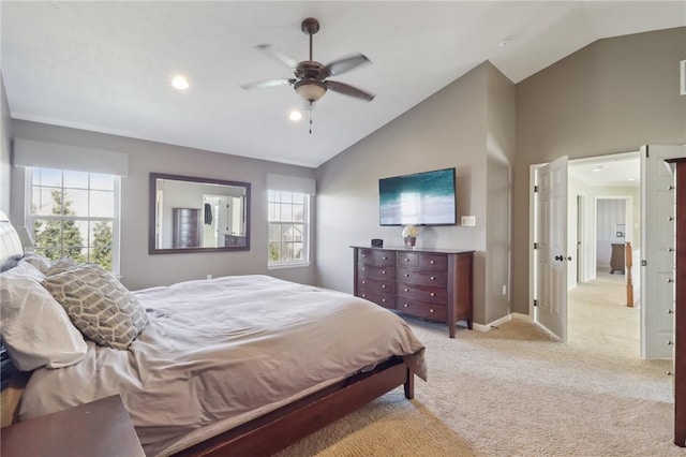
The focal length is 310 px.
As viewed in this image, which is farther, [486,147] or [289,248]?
[289,248]

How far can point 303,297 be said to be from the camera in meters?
2.31

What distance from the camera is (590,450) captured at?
1720 millimetres

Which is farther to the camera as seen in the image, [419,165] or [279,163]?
[279,163]

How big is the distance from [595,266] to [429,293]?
629 cm

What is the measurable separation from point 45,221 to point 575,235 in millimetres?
9175

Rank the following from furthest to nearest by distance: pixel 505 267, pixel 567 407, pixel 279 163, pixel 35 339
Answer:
pixel 279 163 → pixel 505 267 → pixel 567 407 → pixel 35 339

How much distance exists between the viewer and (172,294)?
2.49 m

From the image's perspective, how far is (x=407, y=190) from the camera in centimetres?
439

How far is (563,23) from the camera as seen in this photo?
10.9ft

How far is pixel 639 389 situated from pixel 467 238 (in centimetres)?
202

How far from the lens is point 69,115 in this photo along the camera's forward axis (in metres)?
3.63

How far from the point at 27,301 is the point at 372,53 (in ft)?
10.8

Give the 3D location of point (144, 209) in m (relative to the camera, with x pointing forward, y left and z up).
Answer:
(4.31, 2.74, 0.26)

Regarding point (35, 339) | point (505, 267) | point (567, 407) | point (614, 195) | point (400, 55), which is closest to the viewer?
point (35, 339)

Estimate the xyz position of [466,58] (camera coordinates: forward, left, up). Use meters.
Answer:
(3.62, -1.43, 1.96)

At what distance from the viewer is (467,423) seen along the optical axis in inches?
77.2

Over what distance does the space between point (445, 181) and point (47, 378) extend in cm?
386

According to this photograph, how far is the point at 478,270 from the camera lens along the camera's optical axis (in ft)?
12.5

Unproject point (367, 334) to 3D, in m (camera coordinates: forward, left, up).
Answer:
(1.91, -0.15, -0.64)

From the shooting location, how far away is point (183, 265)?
4.64 m

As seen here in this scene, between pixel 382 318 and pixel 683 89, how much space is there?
386 cm

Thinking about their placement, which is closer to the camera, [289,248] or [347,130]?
[347,130]
